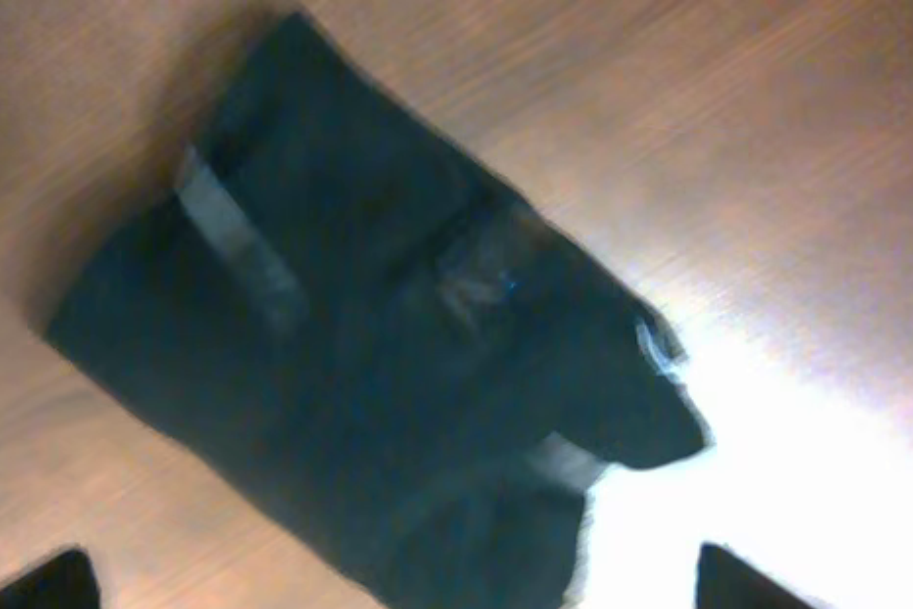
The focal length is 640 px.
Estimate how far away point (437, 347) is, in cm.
20.1
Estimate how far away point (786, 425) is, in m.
0.251
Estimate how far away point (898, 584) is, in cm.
26.9
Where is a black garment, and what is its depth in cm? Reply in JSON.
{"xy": [339, 316], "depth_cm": 20.3}
